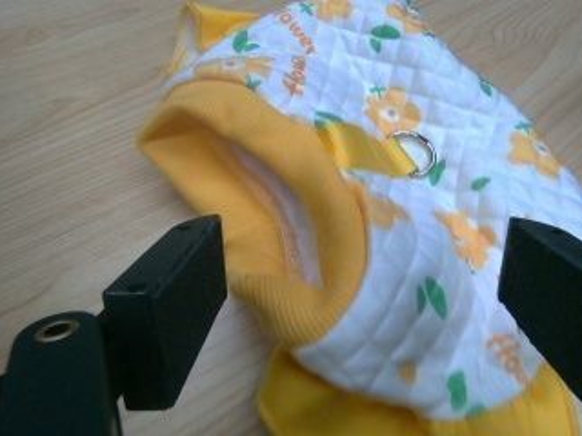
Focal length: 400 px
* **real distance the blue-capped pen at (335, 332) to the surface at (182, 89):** not in the image
